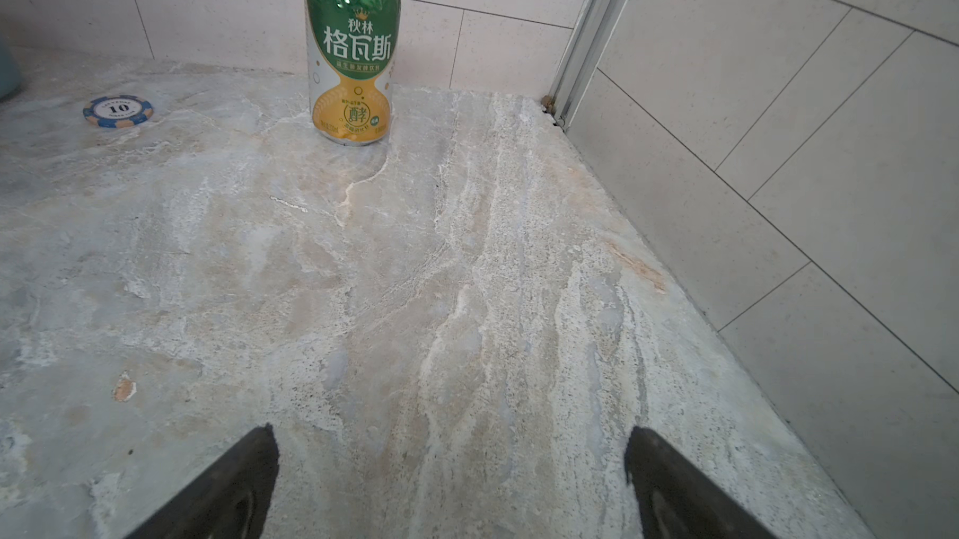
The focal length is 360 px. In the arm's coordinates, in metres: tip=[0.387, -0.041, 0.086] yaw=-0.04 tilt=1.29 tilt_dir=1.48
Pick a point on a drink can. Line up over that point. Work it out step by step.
Drink can: at (351, 46)
Where the gripper would land: (409, 522)
Gap right in the picture ≈ -0.067 m
Gap up in the picture ≈ 0.228 m
Picture right, in the arm's axes = (cos(yaw), sin(yaw)) = (cos(-0.04), sin(-0.04)) = (0.999, -0.040)
Picture up, in the arm's axes = (-sin(yaw), cos(yaw)) = (0.040, 0.999)
Move = gap right × picture right + gap up × picture up = -0.067 × (0.999, -0.040) + 0.228 × (0.040, 0.999) = (-0.058, 0.230) m
New position = tip + move = (0.387, -0.041) + (-0.058, 0.230) = (0.329, 0.189) m
Distance to move = √((-0.058)² + 0.230²) = 0.237 m
Lined up to begin with (within 0.02 m)? 0.237 ≥ 0.02, so no
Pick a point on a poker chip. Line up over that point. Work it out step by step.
Poker chip: at (117, 110)
Where the gripper would land: (409, 522)
Gap right in the picture ≈ -0.240 m
Gap up in the picture ≈ 0.230 m
Picture right, in the arm's axes = (cos(yaw), sin(yaw)) = (cos(-0.04), sin(-0.04)) = (0.999, -0.040)
Picture up, in the arm's axes = (-sin(yaw), cos(yaw)) = (0.040, 0.999)
Move = gap right × picture right + gap up × picture up = -0.240 × (0.999, -0.040) + 0.230 × (0.040, 0.999) = (-0.231, 0.239) m
New position = tip + move = (0.387, -0.041) + (-0.231, 0.239) = (0.156, 0.198) m
Distance to move = √((-0.231)² + 0.239²) = 0.332 m
Lined up to begin with (within 0.02 m)? 0.332 ≥ 0.02, so no
